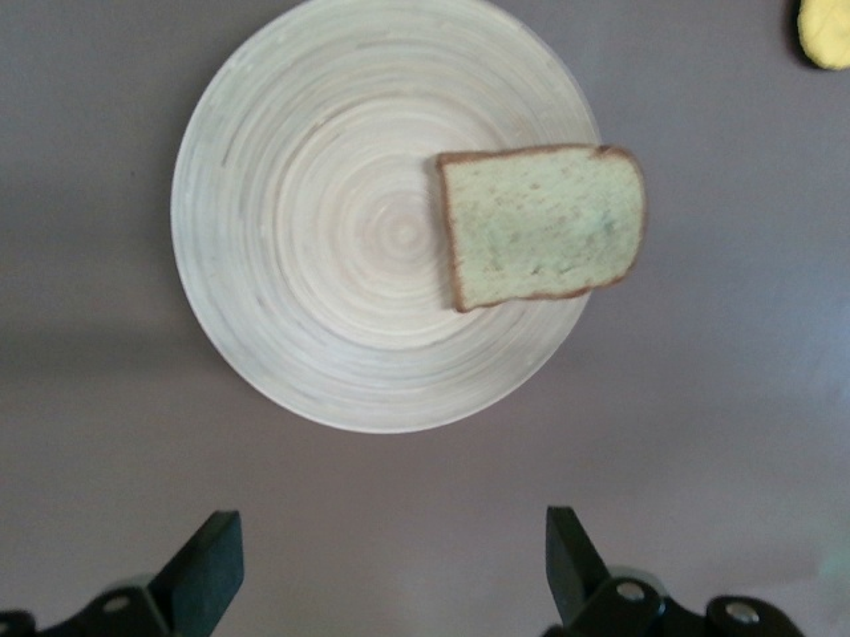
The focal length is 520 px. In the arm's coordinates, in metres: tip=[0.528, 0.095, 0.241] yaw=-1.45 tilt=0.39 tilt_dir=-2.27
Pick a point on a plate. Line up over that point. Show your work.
Plate: pixel (308, 231)
Spot straight below the gripper: (326, 299)
Offset right in the picture ≈ -0.008 m
Offset up in the picture ≈ 0.050 m
Picture right, in the arm's axes = (cos(yaw), sin(yaw)) = (cos(-1.45), sin(-1.45)) = (0.121, -0.993)
Picture up, in the arm's axes = (-sin(yaw), cos(yaw)) = (0.993, 0.121)
Move = offset right * picture right + offset up * picture up = -0.008 * (0.121, -0.993) + 0.050 * (0.993, 0.121) = (0.049, 0.014) m
Goal = tip + move = (0.528, 0.095) + (0.049, 0.014) = (0.577, 0.109) m
Distance to move = sqrt(0.049^2 + 0.014^2) = 0.051 m
Already lined up (within 0.02 m)? 0.051 >= 0.02, so no
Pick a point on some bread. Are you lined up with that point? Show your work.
Bread: pixel (545, 219)
Spot straight below the gripper: (326, 299)
Offset right in the picture ≈ 0.156 m
Offset up in the picture ≈ 0.053 m
Picture right, in the arm's axes = (cos(yaw), sin(yaw)) = (cos(-1.45), sin(-1.45)) = (0.121, -0.993)
Picture up, in the arm's axes = (-sin(yaw), cos(yaw)) = (0.993, 0.121)
Move = offset right * picture right + offset up * picture up = 0.156 * (0.121, -0.993) + 0.053 * (0.993, 0.121) = (0.072, -0.148) m
Goal = tip + move = (0.528, 0.095) + (0.072, -0.148) = (0.600, -0.053) m
Distance to move = sqrt(0.072^2 + (-0.148)^2) = 0.165 m
Lined up (within 0.02 m)? 0.165 >= 0.02, so no
